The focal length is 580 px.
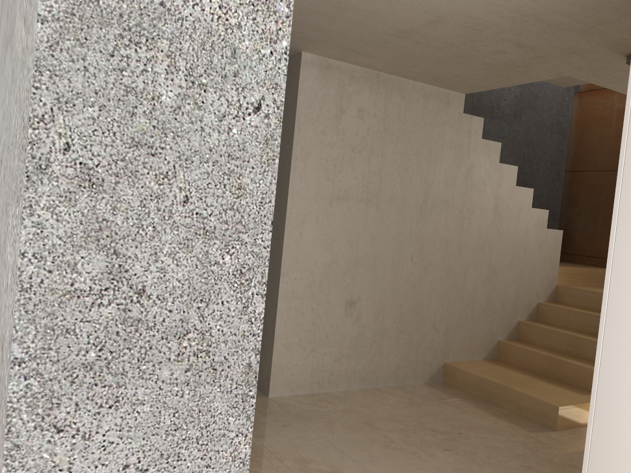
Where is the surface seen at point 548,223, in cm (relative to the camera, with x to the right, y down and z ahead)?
(275, -15, 682)

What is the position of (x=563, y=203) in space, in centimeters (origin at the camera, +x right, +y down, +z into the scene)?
(295, -39, 688)

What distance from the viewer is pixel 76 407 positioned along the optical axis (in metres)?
0.44

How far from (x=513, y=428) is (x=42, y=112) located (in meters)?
4.21

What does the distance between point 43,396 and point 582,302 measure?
578 centimetres

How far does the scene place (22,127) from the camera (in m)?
0.47

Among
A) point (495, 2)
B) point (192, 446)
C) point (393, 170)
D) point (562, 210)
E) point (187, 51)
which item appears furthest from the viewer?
point (562, 210)

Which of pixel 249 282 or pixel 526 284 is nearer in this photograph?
pixel 249 282

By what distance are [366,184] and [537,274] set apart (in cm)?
222

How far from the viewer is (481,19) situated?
3.12 m

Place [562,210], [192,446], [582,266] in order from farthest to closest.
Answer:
[562,210], [582,266], [192,446]

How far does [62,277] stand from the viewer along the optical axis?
1.41 ft

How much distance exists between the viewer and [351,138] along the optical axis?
14.3 ft

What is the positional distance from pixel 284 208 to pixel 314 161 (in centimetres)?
41

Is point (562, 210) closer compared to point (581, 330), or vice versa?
point (581, 330)

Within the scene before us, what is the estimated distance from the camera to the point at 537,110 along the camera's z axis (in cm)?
656

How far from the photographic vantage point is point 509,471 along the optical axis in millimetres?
3314

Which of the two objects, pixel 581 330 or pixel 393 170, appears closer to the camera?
pixel 393 170

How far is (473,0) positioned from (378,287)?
2.36 meters

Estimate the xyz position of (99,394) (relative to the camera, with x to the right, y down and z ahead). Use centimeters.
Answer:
(-17, 12, 45)

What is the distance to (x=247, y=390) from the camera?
0.52 meters

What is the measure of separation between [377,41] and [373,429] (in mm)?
2508

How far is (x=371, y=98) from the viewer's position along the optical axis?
4421mm
